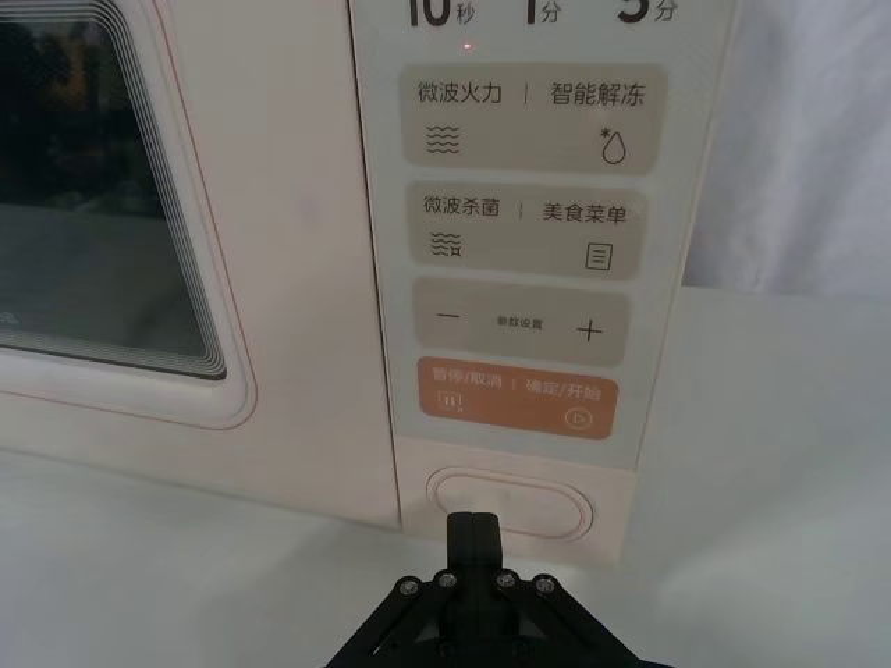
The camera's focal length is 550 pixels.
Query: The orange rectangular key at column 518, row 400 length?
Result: Around 0.059 meters, longest side.
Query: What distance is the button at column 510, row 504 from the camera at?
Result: 0.191 meters, roughly.
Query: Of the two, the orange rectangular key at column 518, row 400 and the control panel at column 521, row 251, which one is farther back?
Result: The orange rectangular key is the farther one.
